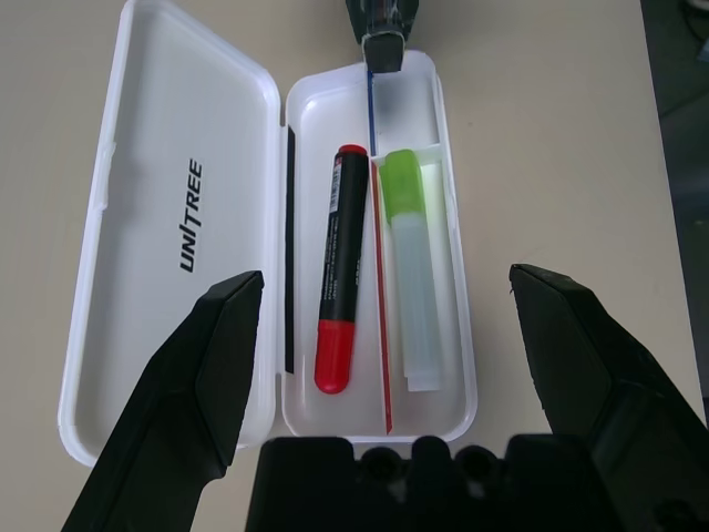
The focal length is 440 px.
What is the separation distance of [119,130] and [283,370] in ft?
0.409

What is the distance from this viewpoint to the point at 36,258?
29.0 cm

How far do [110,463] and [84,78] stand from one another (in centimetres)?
36.0

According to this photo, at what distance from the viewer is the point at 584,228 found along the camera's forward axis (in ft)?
0.655

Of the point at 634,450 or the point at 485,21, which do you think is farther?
the point at 485,21

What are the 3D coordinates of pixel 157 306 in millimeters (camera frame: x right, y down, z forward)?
(-78, 15, 173)

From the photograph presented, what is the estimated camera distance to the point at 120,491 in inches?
2.52

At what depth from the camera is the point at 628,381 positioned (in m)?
0.074

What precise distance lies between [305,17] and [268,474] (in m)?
0.301

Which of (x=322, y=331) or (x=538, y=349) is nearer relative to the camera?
(x=538, y=349)

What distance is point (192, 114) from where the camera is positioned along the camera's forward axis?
0.207 meters

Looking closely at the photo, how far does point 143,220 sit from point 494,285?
15.6 centimetres

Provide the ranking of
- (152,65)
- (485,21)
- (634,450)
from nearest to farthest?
(634,450) → (152,65) → (485,21)

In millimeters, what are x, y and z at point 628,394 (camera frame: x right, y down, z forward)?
(47, 21, 74)

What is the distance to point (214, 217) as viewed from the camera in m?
0.206

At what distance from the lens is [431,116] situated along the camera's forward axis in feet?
0.780

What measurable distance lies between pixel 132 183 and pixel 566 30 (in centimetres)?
23.0

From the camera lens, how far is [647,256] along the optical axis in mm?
188

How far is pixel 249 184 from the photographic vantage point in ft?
0.751

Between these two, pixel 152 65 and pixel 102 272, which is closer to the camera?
pixel 102 272

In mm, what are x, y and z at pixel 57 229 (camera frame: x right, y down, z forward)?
(-200, -27, 293)

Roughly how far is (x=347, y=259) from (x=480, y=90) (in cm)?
11.9

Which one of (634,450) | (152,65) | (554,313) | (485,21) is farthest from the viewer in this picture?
(485,21)
